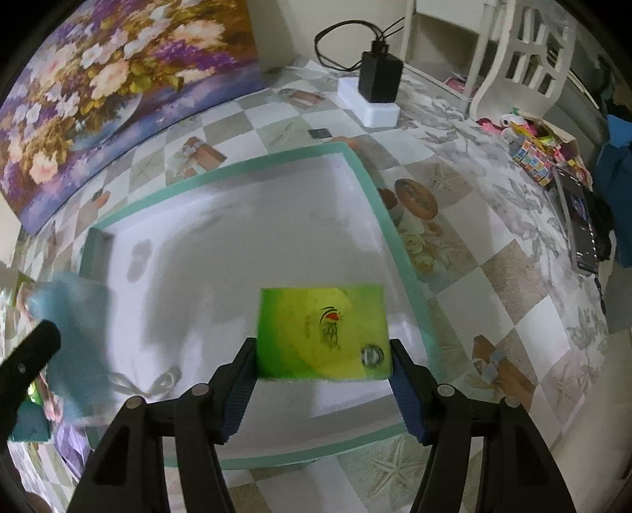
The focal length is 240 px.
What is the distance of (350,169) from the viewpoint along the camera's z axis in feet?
0.648

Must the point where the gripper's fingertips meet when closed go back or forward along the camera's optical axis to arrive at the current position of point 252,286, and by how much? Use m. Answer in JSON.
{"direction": "forward", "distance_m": 0.029}

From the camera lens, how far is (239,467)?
105 millimetres

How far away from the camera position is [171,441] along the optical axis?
111 mm

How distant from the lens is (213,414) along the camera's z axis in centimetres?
6.5

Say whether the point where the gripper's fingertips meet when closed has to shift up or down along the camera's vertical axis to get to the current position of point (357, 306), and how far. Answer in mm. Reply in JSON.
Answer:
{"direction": "up", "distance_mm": 24}

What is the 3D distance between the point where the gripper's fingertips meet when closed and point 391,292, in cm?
5.6

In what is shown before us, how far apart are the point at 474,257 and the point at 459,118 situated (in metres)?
0.272

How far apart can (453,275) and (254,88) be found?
1.335 feet

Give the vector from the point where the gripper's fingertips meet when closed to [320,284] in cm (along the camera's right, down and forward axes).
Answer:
(-0.1, -3.2, 2.7)

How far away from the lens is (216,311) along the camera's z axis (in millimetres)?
152

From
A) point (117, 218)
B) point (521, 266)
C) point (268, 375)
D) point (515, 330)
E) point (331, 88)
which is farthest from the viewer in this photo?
point (331, 88)

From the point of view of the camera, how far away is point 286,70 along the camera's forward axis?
13.67 inches

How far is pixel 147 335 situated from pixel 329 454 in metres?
0.150

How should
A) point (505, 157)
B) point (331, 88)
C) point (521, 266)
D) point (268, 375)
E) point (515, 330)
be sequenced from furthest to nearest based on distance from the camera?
point (331, 88) → point (505, 157) → point (521, 266) → point (515, 330) → point (268, 375)

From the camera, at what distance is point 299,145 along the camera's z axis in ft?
0.732

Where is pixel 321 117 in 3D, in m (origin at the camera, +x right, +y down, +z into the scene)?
(0.002, -0.195, 0.249)

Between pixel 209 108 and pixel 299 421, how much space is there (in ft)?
1.426

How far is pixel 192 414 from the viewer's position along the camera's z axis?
0.061m

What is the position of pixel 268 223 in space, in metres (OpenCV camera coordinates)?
(-0.039, -0.042, 0.180)

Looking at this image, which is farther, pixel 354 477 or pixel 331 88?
pixel 331 88

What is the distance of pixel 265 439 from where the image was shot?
4.62 inches

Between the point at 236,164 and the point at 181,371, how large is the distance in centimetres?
17.5

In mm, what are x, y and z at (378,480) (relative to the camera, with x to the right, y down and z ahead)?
(35, 122, 106)

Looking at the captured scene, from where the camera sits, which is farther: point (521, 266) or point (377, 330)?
point (521, 266)

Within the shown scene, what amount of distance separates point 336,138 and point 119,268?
0.839 feet
